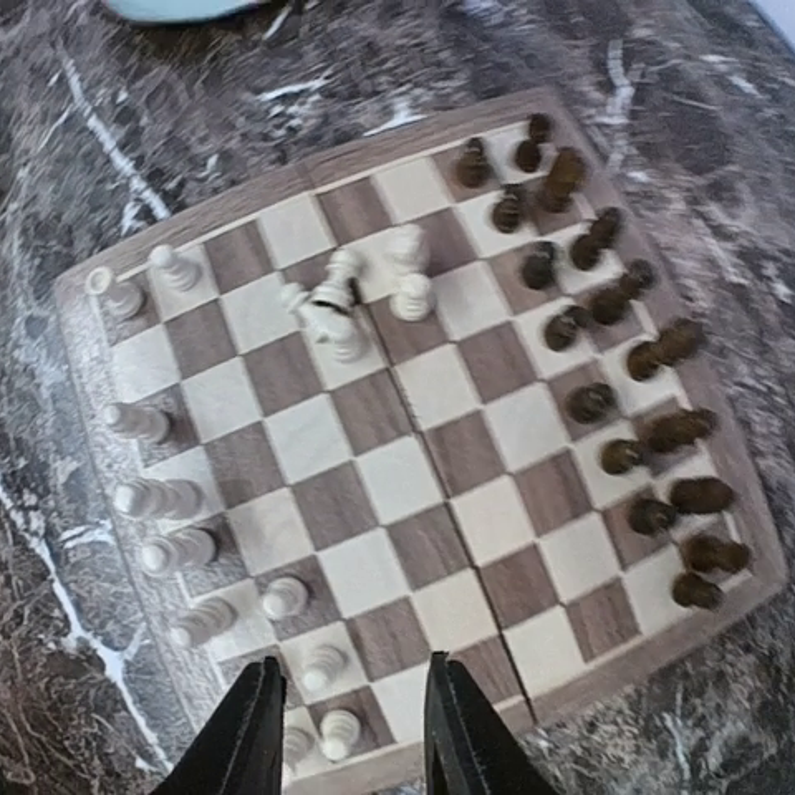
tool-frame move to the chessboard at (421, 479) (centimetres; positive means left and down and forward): (-2.8, 4.3, 13.3)
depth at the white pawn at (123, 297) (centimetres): 24.5
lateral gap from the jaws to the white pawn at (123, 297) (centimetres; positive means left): 10.7
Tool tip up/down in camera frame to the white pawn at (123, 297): up
